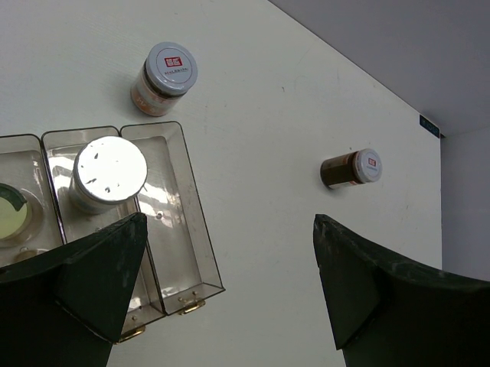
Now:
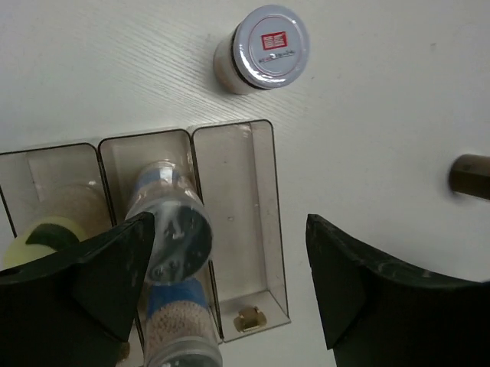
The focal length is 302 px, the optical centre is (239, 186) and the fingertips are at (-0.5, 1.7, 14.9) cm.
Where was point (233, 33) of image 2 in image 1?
[144, 61]
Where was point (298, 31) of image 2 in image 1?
[188, 58]
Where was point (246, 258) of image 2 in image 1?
[178, 250]
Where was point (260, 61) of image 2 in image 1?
[165, 73]
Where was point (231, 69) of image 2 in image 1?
[145, 86]
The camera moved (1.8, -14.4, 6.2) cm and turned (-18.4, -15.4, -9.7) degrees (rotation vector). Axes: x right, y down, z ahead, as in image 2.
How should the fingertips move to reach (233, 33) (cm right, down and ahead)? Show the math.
In image 1: (144, 61)
Lens distortion: small
Without the rotation = (144, 61) rotated by (18.4, 15.4, 9.7) degrees = (252, -77)
Disparity in y = -77 - 33 = -110 px
Pixels from centre = -77 - 186 = -263 px
Depth = (focal length * move down - pixels from centre * move ahead) / disparity = (302 * (-14.4) - (-263) * 6.2) / (-110) = (-4348.8 - (-1630.6)) / (-110) = -2718.2 / (-110) = 24.7 cm
Right of the camera: about -0.4 cm
Down from the camera: about -12.7 cm
Offset = (right, down, depth) - fingertips = (-0.4, -12.7, 24.7) - (-0.5, 1.7, 14.9) = (0.1, -14.4, 9.8) cm
Would closing now pinch that exact spot? no
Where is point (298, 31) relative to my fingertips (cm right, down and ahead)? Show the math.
In image 1: (188, 58)
Lens distortion: small
Without the rotation = (188, 58) rotated by (18.4, 15.4, 9.7) degrees = (305, -81)
Disparity in y = -81 - 31 = -112 px
Pixels from centre = -81 - 186 = -267 px
Depth = (focal length * move down - pixels from centre * move ahead) / disparity = (302 * (-14.4) - (-267) * 6.2) / (-112) = (-4348.8 - (-1655.4)) / (-112) = -2693.4 / (-112) = 24.0 cm
Right of the camera = (x - centre x) * depth / focal length = (298 - 239) * 24.0 / 302 = 4.7 cm
Down from the camera = (y - centre y) * depth / focal length = (31 - 186) * 24.0 / 302 = -12.3 cm
Offset = (right, down, depth) - fingertips = (4.7, -12.3, 24.0) - (-0.5, 1.7, 14.9) = (5.2, -14.0, 9.1) cm
Would closing now pinch that exact spot? no
